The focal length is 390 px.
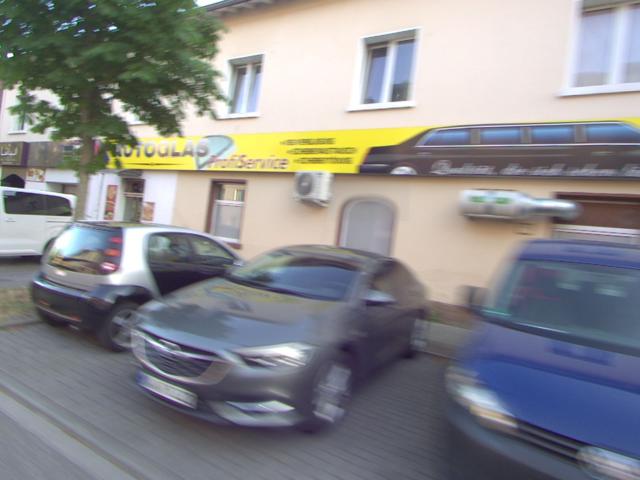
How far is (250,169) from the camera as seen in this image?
10837 mm

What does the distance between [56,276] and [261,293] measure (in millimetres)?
2705

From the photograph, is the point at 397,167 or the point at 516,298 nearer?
the point at 516,298

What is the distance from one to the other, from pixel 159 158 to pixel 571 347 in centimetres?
1270

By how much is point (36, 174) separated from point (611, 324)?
20.1 metres

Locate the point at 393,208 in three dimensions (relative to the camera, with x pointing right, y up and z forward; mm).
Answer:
(1695, 706, 9284)

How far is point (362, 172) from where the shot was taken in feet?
30.1

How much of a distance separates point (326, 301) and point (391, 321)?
1.06 m

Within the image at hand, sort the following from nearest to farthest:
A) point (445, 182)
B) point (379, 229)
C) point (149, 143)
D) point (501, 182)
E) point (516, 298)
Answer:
point (516, 298), point (501, 182), point (445, 182), point (379, 229), point (149, 143)

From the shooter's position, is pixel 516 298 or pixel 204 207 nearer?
pixel 516 298

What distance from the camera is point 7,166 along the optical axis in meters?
17.6

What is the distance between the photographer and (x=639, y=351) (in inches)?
98.2

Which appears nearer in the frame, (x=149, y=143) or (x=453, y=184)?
(x=453, y=184)

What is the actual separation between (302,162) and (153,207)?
594 centimetres

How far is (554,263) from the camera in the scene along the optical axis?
11.2 feet

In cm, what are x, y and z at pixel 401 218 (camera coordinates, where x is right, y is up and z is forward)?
(181, 47, 887)

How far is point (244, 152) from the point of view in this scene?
431 inches

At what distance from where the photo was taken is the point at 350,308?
3588mm

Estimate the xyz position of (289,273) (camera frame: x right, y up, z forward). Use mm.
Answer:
(-418, -433, 5361)

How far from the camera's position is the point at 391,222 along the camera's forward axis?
9.23m

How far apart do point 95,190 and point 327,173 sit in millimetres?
10036

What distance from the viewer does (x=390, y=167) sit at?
8.88 meters

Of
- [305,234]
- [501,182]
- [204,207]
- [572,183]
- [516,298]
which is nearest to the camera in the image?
[516,298]
